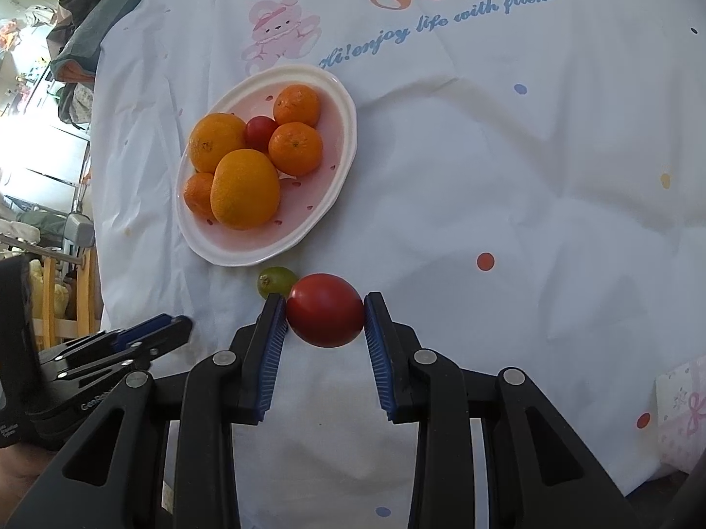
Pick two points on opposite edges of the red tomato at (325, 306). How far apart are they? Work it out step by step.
Real size ~ 3.1 cm
Endpoints: (325, 273), (325, 348)
Size in the image = 348 - 273 = 75 px
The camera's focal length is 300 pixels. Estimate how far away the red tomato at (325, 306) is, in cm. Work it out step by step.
Distance = focal length * real size / size in the image = 300 * 3.1 / 75 = 12.4 cm
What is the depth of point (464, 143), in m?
0.185
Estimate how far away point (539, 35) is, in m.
0.164
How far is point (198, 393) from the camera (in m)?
0.060
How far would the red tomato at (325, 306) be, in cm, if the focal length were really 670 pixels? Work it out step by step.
Distance = focal length * real size / size in the image = 670 * 3.1 / 75 = 27.7 cm
